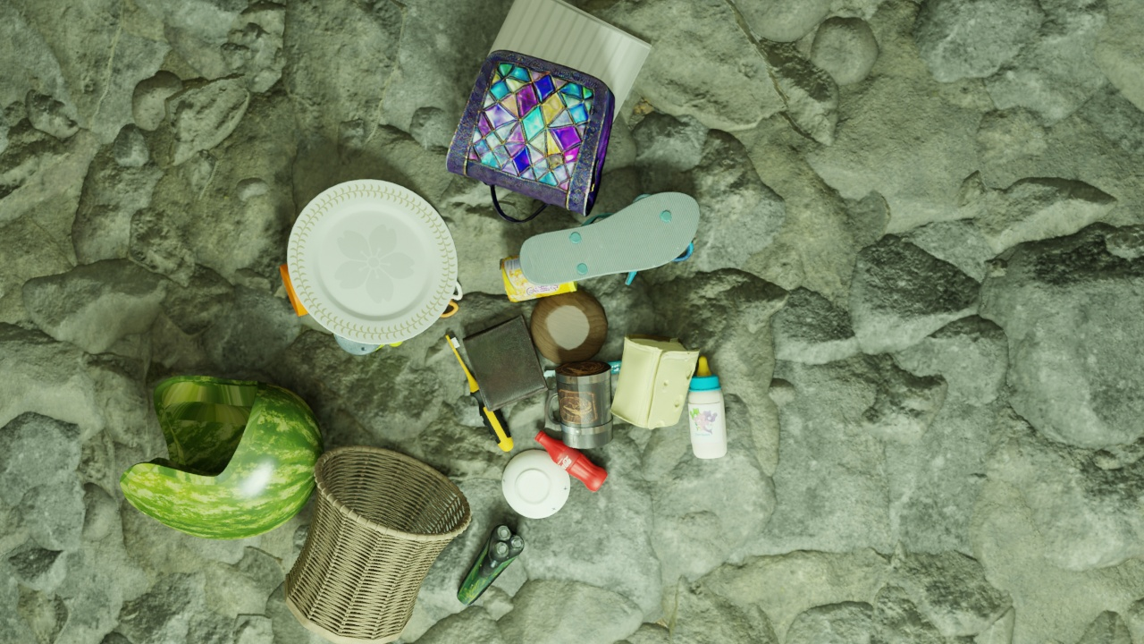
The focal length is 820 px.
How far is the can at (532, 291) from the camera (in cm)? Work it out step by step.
Edge pixels: (506, 294), (574, 281)
Actual span ≈ 10.1 cm
Span in pixels = √((574 - 506)² + (294 - 281)²) = 69 px
Distance from the camera = focal length × actual span / span in pixels = 820 × 10.1 / 69 = 120.0 cm
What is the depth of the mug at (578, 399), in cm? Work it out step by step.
Edge pixels: (579, 361), (579, 449)
Actual span ≈ 12.6 cm
Span in pixels = 449 - 361 = 88 px
Distance from the camera = focal length × actual span / span in pixels = 820 × 12.6 / 88 = 117.4 cm
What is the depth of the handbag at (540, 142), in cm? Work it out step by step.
Edge pixels: (466, 104), (607, 151)
Actual span ≈ 20.8 cm
Span in pixels = √((607 - 466)² + (151 - 104)²) = 149 px
Distance from the camera = focal length × actual span / span in pixels = 820 × 20.8 / 149 = 114.5 cm
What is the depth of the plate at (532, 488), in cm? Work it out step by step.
Edge pixels: (535, 448), (535, 519)
Actual span ≈ 10.5 cm
Span in pixels = 519 - 448 = 71 px
Distance from the camera = focal length × actual span / span in pixels = 820 × 10.5 / 71 = 121.3 cm
